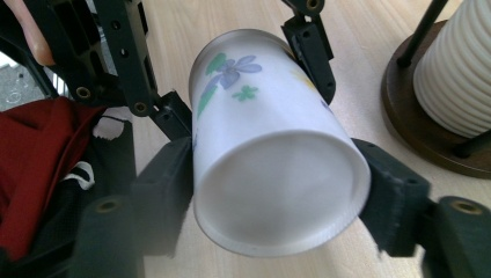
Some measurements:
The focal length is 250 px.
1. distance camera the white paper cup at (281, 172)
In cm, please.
About 6.2 cm.
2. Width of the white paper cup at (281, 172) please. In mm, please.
About 44 mm.
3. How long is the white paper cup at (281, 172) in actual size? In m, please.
About 0.084 m.
